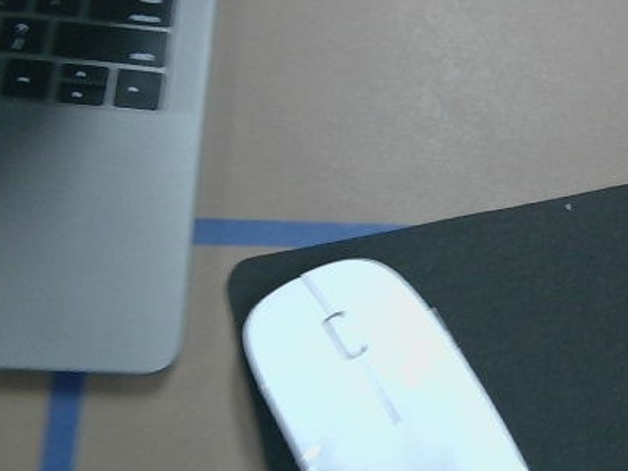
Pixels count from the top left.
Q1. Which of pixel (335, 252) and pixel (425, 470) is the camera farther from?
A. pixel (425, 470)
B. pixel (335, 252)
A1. B

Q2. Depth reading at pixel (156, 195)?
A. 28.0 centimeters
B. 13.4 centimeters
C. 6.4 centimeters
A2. A

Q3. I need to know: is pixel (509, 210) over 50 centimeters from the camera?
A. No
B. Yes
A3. A

